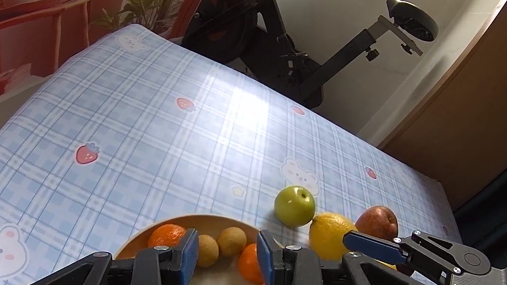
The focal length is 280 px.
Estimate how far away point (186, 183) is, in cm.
29.4
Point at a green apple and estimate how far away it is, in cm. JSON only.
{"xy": [294, 202], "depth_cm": 28.7}
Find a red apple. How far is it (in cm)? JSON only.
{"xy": [378, 221], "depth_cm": 30.5}
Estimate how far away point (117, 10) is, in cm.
70.4
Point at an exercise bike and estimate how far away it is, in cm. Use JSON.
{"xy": [224, 32], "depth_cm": 108.5}
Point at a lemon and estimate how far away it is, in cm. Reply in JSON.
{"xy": [329, 227], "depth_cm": 27.5}
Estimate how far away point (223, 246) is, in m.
0.24
